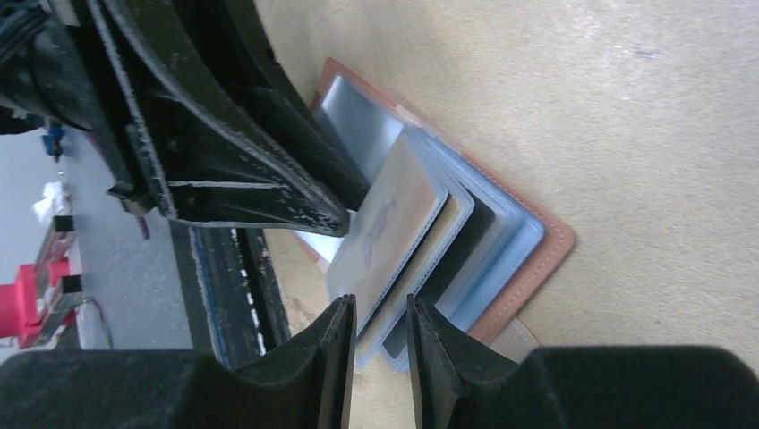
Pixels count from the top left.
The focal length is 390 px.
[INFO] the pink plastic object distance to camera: 31 inches.
